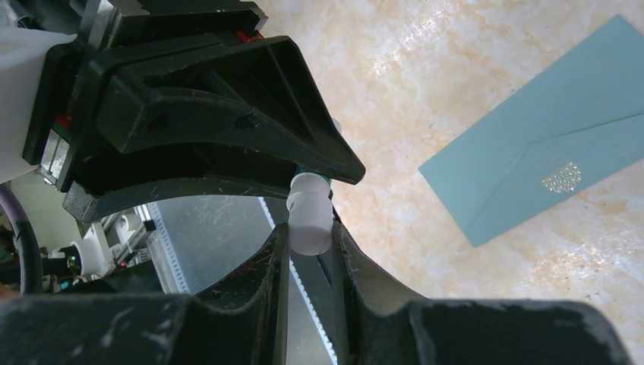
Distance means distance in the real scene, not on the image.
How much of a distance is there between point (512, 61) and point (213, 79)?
0.324m

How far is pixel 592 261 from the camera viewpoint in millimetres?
305

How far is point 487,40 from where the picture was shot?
336 millimetres

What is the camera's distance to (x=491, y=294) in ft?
1.192

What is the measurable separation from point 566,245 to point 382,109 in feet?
0.804

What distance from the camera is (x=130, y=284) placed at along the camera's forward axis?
0.937m

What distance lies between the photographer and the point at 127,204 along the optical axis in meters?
0.124

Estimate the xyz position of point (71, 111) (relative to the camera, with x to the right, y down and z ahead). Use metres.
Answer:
(-0.072, -0.021, 0.093)

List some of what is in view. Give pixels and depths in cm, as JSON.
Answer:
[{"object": "small gold emblem", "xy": [561, 179], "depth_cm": 31.1}]

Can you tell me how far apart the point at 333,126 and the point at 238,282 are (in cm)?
10.8

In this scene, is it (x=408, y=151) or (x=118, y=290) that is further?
(x=118, y=290)

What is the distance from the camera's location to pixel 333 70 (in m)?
0.454

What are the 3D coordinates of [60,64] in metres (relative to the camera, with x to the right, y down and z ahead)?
(-0.067, -0.031, 0.083)

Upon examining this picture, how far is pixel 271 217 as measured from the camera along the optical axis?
1.822 ft

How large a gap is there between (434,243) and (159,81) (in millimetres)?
370

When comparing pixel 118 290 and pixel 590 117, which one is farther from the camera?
pixel 118 290

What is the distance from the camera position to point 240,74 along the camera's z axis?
0.139 meters

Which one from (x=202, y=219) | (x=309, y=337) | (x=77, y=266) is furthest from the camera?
(x=77, y=266)
